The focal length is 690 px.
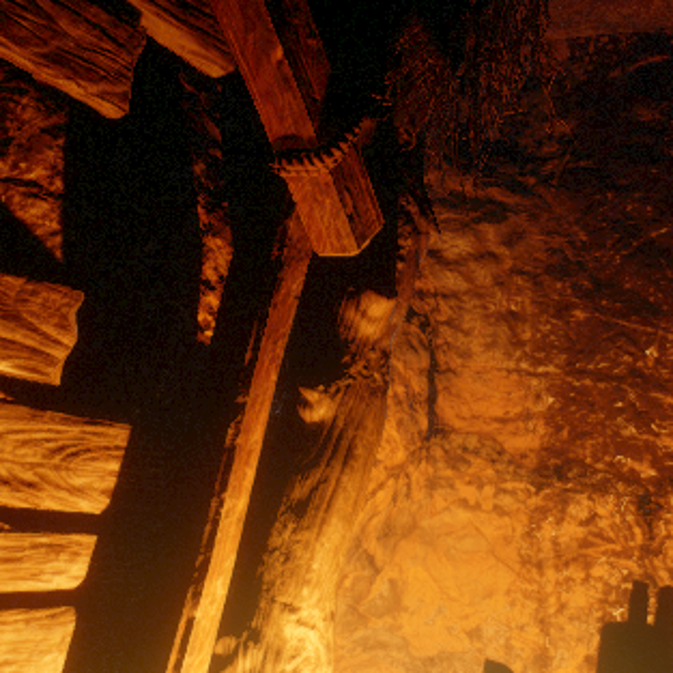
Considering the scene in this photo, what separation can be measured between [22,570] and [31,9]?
134cm

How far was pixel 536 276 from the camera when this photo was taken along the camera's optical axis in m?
3.62

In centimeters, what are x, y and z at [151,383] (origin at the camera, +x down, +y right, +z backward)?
(14, -57, -207)

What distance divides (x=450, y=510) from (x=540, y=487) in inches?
18.2

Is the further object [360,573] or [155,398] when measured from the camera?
[360,573]

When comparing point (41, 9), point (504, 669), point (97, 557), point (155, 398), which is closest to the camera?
point (41, 9)

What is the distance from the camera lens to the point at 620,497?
128 inches

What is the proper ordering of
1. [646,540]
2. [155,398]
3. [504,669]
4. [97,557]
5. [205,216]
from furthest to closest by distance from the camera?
[504,669] > [646,540] > [205,216] > [155,398] > [97,557]

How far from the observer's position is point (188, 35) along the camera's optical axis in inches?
73.8

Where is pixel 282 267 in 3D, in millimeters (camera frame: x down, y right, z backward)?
(-203, -158, -1955)

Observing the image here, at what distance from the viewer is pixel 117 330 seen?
79.1 inches

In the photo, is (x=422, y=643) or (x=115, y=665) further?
(x=422, y=643)

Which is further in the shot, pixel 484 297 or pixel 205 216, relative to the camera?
pixel 484 297

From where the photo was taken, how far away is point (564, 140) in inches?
149

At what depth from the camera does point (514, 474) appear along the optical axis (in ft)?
11.4

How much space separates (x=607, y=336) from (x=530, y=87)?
1.52 metres

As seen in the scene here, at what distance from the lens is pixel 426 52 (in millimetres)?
2349

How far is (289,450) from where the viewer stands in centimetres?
218

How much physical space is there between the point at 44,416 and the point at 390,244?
1.17 meters

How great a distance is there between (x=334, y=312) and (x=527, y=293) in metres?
1.70

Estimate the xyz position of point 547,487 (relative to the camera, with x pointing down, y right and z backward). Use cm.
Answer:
(70, 99, -340)

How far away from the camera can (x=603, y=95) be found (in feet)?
12.1

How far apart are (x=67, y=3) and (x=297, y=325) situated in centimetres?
120
